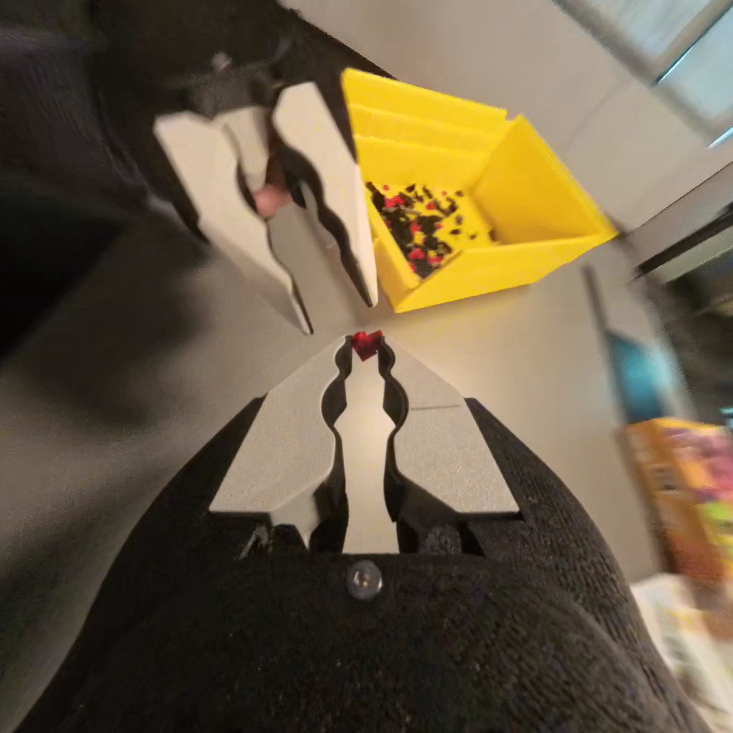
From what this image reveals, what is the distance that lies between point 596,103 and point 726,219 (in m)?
2.409

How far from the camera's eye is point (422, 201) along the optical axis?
1.356ft

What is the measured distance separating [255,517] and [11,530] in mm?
180

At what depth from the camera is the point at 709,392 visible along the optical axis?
2.265 meters

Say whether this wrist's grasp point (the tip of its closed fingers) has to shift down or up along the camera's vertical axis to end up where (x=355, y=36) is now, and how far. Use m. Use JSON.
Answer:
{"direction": "up", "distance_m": 2.132}

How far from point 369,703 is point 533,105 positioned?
308.2 cm

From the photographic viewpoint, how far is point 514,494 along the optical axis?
6.7 cm

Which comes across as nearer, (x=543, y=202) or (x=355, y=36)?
(x=543, y=202)

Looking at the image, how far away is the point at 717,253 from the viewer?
2.517m

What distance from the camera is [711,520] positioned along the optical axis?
309 millimetres

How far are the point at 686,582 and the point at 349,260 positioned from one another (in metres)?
0.459

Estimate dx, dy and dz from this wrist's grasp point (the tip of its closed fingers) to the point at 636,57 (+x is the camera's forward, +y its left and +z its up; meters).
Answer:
(1.808, -1.726, 1.958)

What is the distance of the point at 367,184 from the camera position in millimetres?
379

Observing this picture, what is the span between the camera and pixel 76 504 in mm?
163

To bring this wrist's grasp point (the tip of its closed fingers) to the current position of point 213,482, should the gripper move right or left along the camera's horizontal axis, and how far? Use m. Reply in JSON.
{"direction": "left", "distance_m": 0.035}

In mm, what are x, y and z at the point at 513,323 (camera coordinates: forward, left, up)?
(394, -188, 55)

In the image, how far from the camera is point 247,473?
7.2 centimetres

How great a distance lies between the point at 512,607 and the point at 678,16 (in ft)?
10.784

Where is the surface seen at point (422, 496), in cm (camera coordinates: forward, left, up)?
(6.8, -1.2, -2.9)

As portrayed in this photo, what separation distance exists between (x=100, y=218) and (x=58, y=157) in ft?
0.147

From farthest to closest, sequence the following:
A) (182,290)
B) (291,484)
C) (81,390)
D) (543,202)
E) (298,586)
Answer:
(543,202) > (182,290) > (81,390) > (291,484) > (298,586)

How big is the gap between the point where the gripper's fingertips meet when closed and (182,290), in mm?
170

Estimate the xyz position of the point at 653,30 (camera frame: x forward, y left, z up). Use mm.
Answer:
(1869, -1742, 2041)

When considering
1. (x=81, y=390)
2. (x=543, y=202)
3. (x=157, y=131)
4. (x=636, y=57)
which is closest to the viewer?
(x=157, y=131)

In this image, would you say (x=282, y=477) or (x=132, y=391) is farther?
(x=132, y=391)

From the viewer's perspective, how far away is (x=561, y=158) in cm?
241.8
